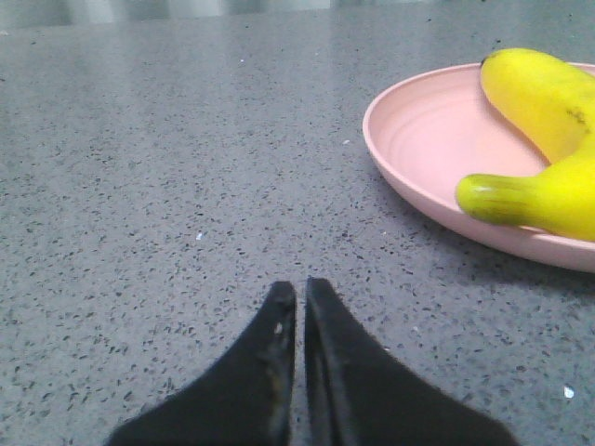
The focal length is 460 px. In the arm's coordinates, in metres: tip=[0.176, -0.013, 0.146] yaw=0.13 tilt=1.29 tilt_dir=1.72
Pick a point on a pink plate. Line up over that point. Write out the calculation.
Pink plate: pixel (434, 132)
Spot straight below the gripper: (295, 422)
Offset right in the image ≈ 0.086 m
Offset up in the image ≈ 0.185 m
Image right, in the arm's axes = (cos(yaw), sin(yaw)) = (cos(0.13), sin(0.13)) = (0.992, 0.130)
Image up, in the arm's axes = (-sin(yaw), cos(yaw)) = (-0.130, 0.992)
Move = offset right * image right + offset up * image up = 0.086 * (0.992, 0.130) + 0.185 * (-0.130, 0.992) = (0.061, 0.195) m
Goal = tip + move = (0.176, -0.013) + (0.061, 0.195) = (0.237, 0.182) m
Distance to move = sqrt(0.061^2 + 0.195^2) = 0.204 m
Lined up already (within 0.02 m)? 0.204 >= 0.02, so no
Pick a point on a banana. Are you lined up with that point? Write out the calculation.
Banana: pixel (542, 93)
Spot straight below the gripper: (295, 422)
Offset right in the image ≈ 0.126 m
Offset up in the image ≈ 0.152 m
Image right, in the arm's axes = (cos(yaw), sin(yaw)) = (cos(0.13), sin(0.13)) = (0.992, 0.130)
Image up, in the arm's axes = (-sin(yaw), cos(yaw)) = (-0.130, 0.992)
Move = offset right * image right + offset up * image up = 0.126 * (0.992, 0.130) + 0.152 * (-0.130, 0.992) = (0.105, 0.167) m
Goal = tip + move = (0.176, -0.013) + (0.105, 0.167) = (0.281, 0.154) m
Distance to move = sqrt(0.105^2 + 0.167^2) = 0.197 m
Lined up (within 0.02 m)? 0.197 >= 0.02, so no
